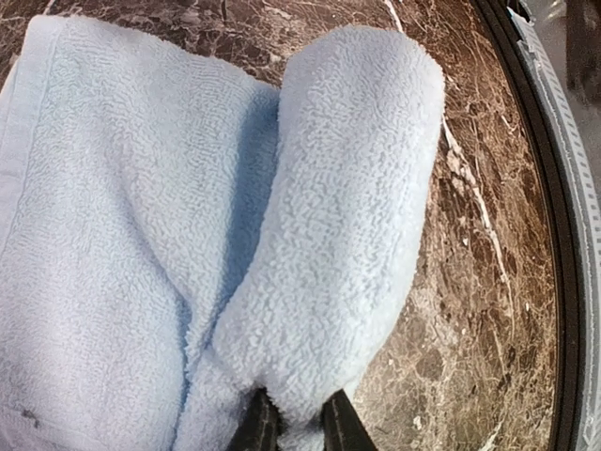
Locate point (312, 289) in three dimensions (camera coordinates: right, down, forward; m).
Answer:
(0.005, 0.015, 0.078)

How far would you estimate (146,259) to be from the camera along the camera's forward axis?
0.304 ft

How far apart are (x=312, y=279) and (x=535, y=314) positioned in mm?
181

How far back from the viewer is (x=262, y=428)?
6.4 cm

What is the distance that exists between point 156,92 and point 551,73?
387mm

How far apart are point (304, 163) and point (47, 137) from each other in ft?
0.30

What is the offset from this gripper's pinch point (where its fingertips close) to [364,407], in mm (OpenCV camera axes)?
(29, 23, 29)

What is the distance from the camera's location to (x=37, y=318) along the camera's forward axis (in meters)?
0.08

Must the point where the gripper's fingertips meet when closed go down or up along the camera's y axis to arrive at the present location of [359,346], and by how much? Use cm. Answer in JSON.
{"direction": "up", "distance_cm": 2.4}

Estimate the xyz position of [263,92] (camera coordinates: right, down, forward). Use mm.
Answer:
(-11, -49, 112)

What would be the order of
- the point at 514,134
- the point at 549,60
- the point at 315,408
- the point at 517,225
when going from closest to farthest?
1. the point at 315,408
2. the point at 517,225
3. the point at 514,134
4. the point at 549,60

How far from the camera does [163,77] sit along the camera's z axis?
0.10m

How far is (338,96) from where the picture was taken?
0.08m

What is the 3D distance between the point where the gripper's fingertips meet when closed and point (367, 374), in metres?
0.04

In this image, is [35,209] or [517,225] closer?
[35,209]

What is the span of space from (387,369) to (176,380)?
88mm

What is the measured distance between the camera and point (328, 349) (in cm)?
7.4

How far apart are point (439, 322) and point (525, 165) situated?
14.2cm

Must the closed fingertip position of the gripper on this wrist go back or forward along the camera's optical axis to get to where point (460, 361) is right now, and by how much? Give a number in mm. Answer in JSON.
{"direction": "forward", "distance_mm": 47}

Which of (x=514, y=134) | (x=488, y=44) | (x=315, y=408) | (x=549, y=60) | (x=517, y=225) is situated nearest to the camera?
(x=315, y=408)

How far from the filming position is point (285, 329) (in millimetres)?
77

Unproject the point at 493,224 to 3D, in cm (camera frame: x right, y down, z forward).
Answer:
(11.8, -0.1, 16.5)

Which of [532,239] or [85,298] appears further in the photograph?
[532,239]

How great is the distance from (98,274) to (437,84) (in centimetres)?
12.2

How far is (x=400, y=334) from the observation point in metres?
0.13

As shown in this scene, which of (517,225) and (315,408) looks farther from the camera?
(517,225)

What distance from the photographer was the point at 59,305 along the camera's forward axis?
8.4 centimetres
